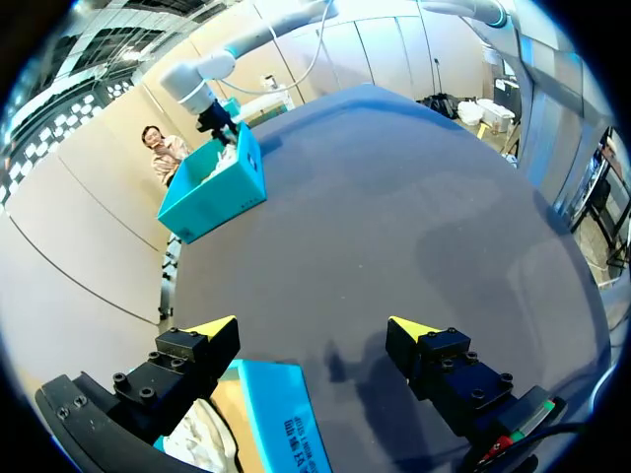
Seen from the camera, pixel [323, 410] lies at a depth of 0.234m.
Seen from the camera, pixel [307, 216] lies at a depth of 0.455m.
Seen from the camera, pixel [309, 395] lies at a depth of 0.254m.
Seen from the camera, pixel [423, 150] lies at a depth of 0.449m.
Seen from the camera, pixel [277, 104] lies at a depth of 1.827m.
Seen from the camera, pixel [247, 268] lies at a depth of 0.433m.
